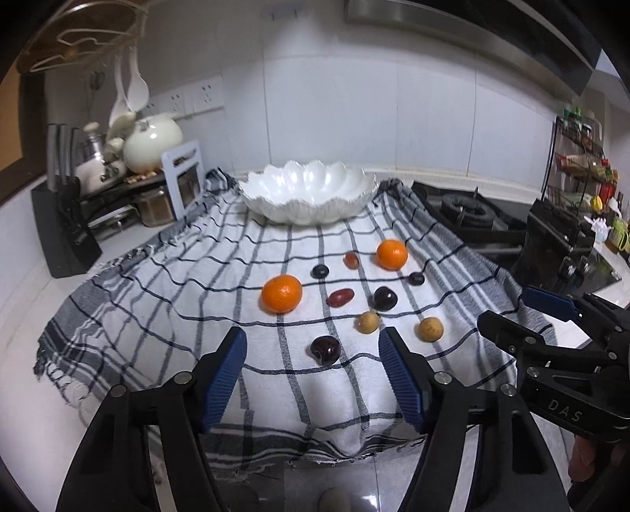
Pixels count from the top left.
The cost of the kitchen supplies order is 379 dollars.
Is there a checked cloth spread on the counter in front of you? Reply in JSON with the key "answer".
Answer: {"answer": "yes"}
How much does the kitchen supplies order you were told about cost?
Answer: 379 dollars
Say the depth of the white scalloped bowl at (311, 193). No need to be exact. Answer in a sentence.
Answer: Relative to the camera, the white scalloped bowl at (311, 193) sits at a depth of 55 centimetres.
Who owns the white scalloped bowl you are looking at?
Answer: I can't tell from the photo.
The cream teapot at (154, 144) and the red date at (340, 297): distance? No need to be exact. Answer in a sentence.
Answer: A straight line from the cream teapot at (154, 144) to the red date at (340, 297) would be 50 centimetres long.
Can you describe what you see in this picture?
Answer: A kitchen counter is covered with a black-and-white checked cloth holding a white scalloped bowl and several small orange, red, dark and tan fruit-like items, with a stove to the right and gripper fingers in the foreground.
